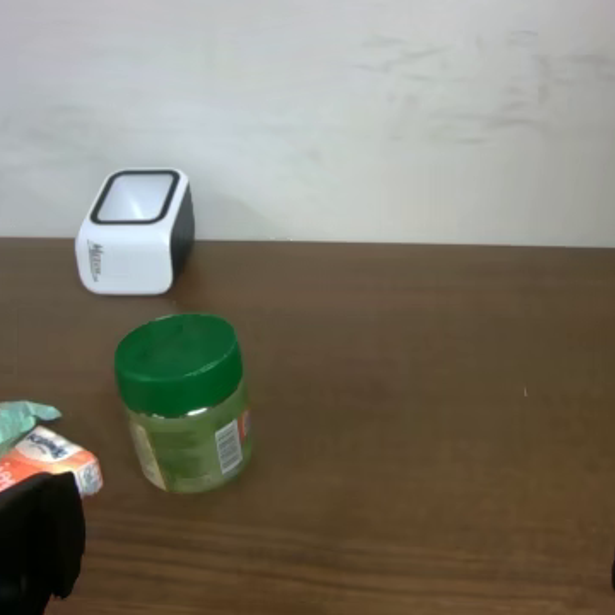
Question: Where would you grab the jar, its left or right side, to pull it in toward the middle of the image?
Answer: right

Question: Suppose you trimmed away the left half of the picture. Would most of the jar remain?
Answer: no

